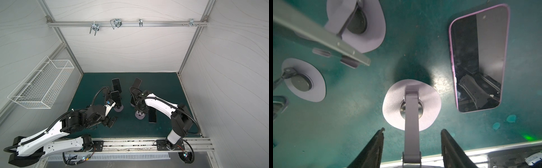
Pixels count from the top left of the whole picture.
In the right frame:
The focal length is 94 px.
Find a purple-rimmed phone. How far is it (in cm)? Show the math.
Position in the image: (477, 58)
Opposite edges: (478, 10), (481, 110)
Apparent size = sqrt((481 - 478)^2 + (110 - 10)^2) = 100 px
True size: about 14.8 cm
Distance = focal length * true size / apparent size = 94 * 14.8 / 100 = 13.9 cm
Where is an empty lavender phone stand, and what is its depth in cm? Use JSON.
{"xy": [393, 104], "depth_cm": 13.3}
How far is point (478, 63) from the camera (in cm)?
14.3
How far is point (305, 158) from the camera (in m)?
0.275
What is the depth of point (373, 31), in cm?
14.1
